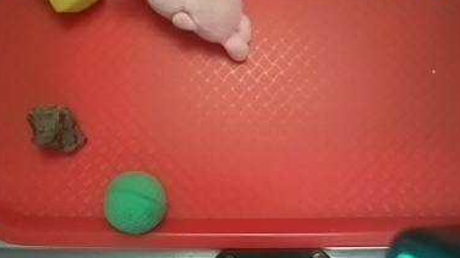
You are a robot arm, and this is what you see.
In the camera image, which one lacks the other on its right side: the rock or the ball?

The ball

To widen the gap between the ball and the rock, which way in the picture should the ball be slid, right or left?

Right

If your eyes travel down the frame, which of the rock or the ball is the final one they meet?

The ball

If the wrist turned the camera away from the tray at column 357, row 93, would it be turning right or left?

Left

If you crop this photo a little at a time from the top edge, which of the rock or the ball gets cut off first?

The rock

